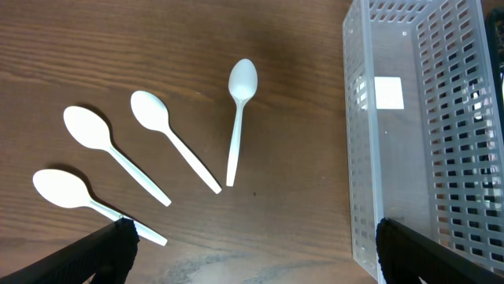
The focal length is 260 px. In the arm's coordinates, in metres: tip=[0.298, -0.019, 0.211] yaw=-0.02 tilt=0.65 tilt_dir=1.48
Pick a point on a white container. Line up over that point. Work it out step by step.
White container: pixel (426, 158)
Where the gripper would land: (241, 205)
Error right in the picture ≈ 0.240 m
Error up in the picture ≈ 0.062 m
Picture right, in the arm's axes = (cos(yaw), sin(yaw)) = (cos(-0.02), sin(-0.02)) = (1.000, -0.020)
Picture up, in the arm's axes = (-sin(yaw), cos(yaw)) = (0.020, 1.000)
Move = error right · picture right + error up · picture up = 0.240 · (1.000, -0.020) + 0.062 · (0.020, 1.000) = (0.241, 0.057) m
Target = tip + move = (0.298, -0.019) + (0.241, 0.057) = (0.539, 0.038) m
Distance to move = √(0.241² + 0.057²) = 0.248 m
Already lined up (within 0.02 m)? 0.248 ≥ 0.02, so no
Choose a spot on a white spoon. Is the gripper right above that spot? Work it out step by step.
White spoon: pixel (150, 109)
Where the gripper would land: (241, 205)
Error right in the picture ≈ -0.118 m
Error up in the picture ≈ 0.118 m
Picture right, in the arm's axes = (cos(yaw), sin(yaw)) = (cos(-0.02), sin(-0.02)) = (1.000, -0.020)
Picture up, in the arm's axes = (-sin(yaw), cos(yaw)) = (0.020, 1.000)
Move = error right · picture right + error up · picture up = -0.118 · (1.000, -0.020) + 0.118 · (0.020, 1.000) = (-0.116, 0.120) m
Target = tip + move = (0.298, -0.019) + (-0.116, 0.120) = (0.182, 0.101) m
Distance to move = √((-0.116)² + 0.120²) = 0.167 m
Lined up (within 0.02 m)? 0.167 ≥ 0.02, so no
